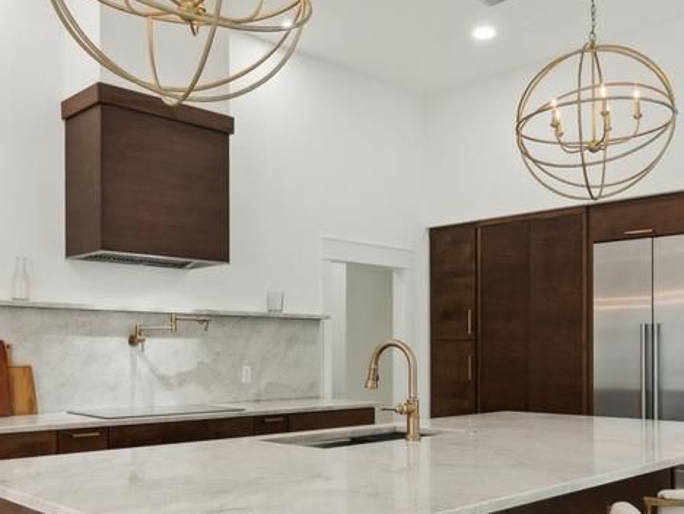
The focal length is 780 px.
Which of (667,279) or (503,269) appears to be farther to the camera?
(503,269)

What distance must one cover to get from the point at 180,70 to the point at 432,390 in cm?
336

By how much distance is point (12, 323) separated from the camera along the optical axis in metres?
4.20

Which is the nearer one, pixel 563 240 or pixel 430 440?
pixel 430 440

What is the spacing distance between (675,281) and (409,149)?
8.32 feet

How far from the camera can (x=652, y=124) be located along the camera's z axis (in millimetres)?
5346

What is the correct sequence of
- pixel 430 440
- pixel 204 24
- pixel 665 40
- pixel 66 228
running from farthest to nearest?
pixel 665 40 > pixel 66 228 > pixel 430 440 > pixel 204 24

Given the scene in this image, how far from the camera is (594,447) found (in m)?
2.64

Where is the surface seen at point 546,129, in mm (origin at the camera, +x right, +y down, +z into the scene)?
(1553, -945, 6061)

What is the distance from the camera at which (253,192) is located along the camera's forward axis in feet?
18.1

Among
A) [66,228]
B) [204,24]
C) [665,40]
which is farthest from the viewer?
[665,40]

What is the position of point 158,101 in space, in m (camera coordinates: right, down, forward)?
(-0.99, -0.82, 4.36)

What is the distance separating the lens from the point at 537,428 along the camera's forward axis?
3.29 meters

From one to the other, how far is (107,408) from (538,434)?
2581 millimetres

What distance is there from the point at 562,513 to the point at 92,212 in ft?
9.54

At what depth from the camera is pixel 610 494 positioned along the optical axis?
2.75 meters

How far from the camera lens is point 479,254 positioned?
6270 mm

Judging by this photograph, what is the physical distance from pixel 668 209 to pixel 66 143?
376cm

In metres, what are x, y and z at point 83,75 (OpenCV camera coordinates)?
(-1.41, -0.97, 4.42)

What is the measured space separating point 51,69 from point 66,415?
1.94 meters

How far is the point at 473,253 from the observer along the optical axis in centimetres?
631

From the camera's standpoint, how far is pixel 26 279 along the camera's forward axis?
4230 millimetres
